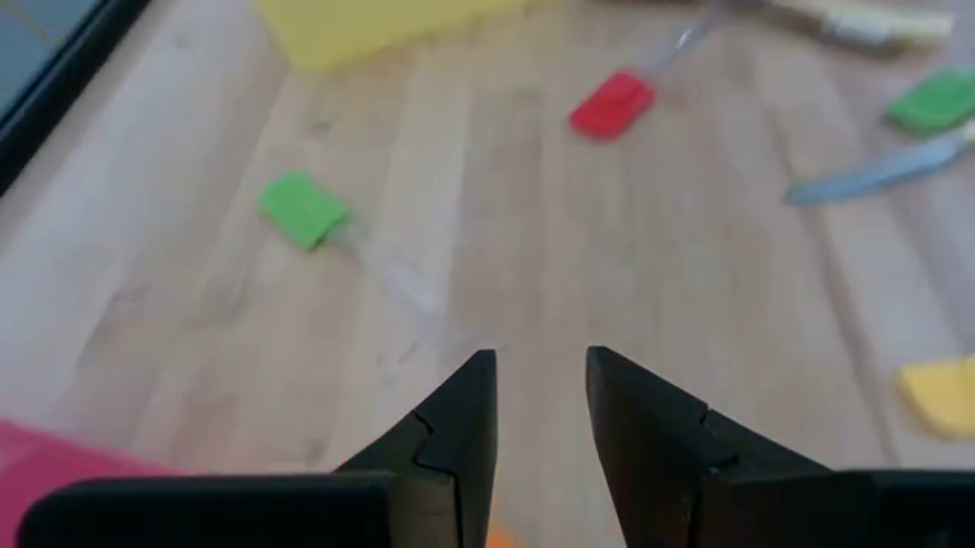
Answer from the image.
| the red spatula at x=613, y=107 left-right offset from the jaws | 67 mm right |
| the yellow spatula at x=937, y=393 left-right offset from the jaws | 178 mm right |
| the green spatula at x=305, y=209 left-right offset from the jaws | 119 mm left |
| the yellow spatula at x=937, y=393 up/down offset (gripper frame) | 60 mm down |
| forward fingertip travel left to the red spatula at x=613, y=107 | 237 mm |
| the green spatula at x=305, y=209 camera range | 286 mm |
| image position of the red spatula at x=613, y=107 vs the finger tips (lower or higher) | higher |
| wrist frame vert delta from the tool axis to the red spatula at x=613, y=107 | 51 mm up |
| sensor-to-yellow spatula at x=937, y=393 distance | 206 mm |
